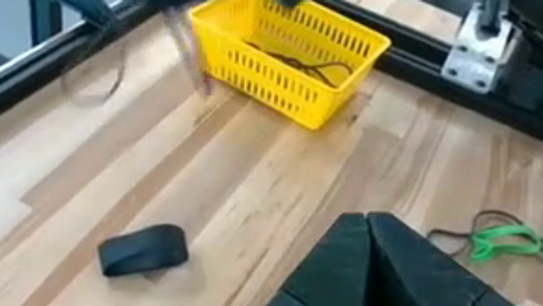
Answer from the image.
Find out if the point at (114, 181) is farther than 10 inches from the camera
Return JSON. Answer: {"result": true}
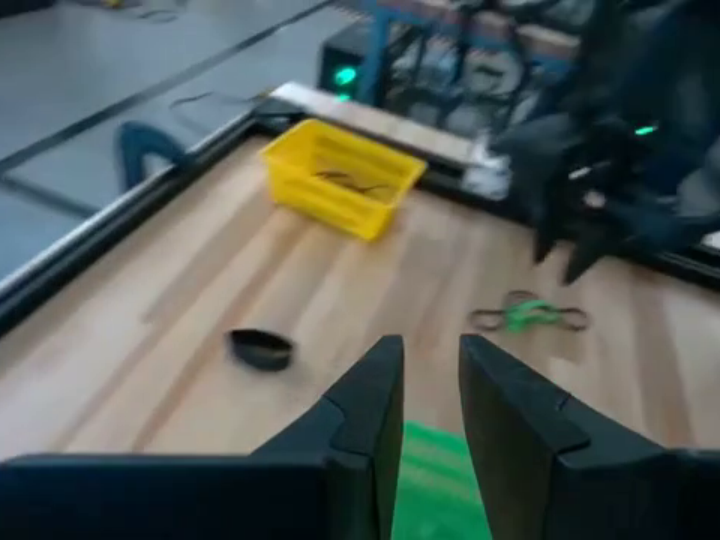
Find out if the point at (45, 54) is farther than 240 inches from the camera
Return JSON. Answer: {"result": false}
